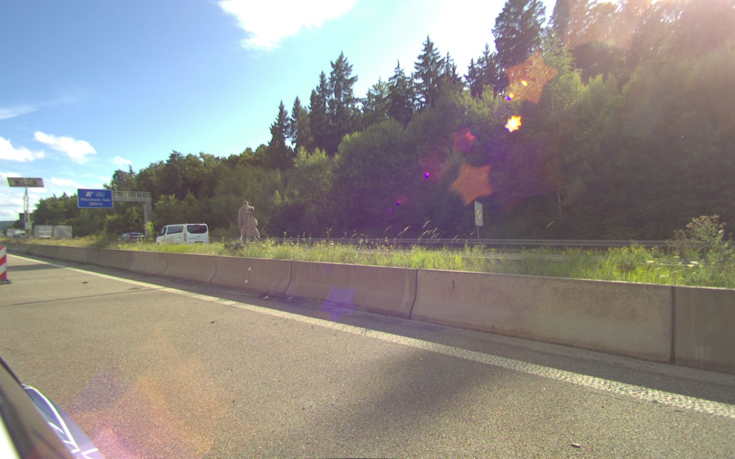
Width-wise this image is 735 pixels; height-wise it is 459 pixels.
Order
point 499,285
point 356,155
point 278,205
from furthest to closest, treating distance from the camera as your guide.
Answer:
1. point 278,205
2. point 356,155
3. point 499,285

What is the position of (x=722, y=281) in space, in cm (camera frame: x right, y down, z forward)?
(416, 60, 440)

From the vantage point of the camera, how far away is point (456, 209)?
2972 centimetres

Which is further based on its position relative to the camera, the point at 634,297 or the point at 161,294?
the point at 161,294

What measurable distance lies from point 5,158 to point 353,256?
1188 centimetres

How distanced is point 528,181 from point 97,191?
66.0m

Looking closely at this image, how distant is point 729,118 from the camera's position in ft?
63.5

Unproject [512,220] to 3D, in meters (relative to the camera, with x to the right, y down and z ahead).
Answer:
(11.40, -0.54, 28.85)

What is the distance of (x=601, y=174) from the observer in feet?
85.5

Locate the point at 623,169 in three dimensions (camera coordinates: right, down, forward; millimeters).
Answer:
(14976, -3288, 21898)

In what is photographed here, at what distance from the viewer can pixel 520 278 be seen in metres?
5.49

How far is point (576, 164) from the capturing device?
2291cm

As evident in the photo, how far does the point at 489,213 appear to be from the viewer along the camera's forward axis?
28637mm

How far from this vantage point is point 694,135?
1971cm

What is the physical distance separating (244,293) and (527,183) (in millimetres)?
21613

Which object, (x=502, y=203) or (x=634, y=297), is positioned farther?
(x=502, y=203)

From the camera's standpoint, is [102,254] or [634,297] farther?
[102,254]

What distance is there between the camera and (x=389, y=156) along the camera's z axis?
3349 centimetres

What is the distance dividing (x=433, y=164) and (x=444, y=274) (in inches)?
988

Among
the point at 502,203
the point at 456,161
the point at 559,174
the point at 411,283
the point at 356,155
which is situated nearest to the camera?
the point at 411,283

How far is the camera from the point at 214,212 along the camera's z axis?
56.5 meters

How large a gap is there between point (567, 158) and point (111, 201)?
224ft

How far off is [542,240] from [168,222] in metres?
62.7
